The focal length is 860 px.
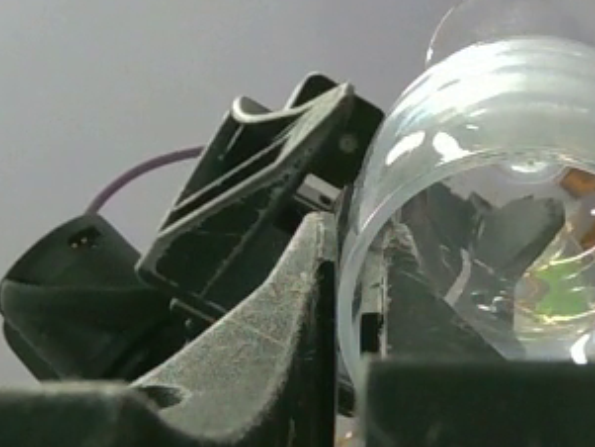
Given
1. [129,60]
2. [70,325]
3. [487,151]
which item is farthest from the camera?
[129,60]

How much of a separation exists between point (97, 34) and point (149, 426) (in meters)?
0.958

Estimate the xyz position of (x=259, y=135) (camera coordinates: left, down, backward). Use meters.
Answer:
(0.012, -0.030, -0.288)

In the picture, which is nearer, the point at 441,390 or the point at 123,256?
the point at 441,390

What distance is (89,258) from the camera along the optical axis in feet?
1.166

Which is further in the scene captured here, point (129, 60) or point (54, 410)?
point (129, 60)

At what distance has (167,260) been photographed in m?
0.256

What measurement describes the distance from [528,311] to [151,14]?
34.14 inches

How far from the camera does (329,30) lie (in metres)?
0.966

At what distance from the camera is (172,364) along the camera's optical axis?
0.290 ft

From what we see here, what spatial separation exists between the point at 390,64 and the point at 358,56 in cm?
3.8

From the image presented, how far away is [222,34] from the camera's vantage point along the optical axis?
95.6 cm

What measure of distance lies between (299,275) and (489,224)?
0.049 m

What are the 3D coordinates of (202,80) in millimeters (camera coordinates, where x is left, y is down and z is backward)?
(102, -158, -948)

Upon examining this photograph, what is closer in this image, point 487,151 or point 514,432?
point 514,432

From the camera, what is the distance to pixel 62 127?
3.059 feet

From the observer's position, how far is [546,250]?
148 mm

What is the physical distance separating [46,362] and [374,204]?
0.259 m

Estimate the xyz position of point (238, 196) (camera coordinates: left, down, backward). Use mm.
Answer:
(16, -8, -241)

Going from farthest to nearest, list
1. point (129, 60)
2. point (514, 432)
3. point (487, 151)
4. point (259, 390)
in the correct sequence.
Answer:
point (129, 60) → point (487, 151) → point (259, 390) → point (514, 432)

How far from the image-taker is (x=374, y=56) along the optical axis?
0.966 m

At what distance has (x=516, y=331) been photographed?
0.148m

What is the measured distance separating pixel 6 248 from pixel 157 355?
61.3 centimetres
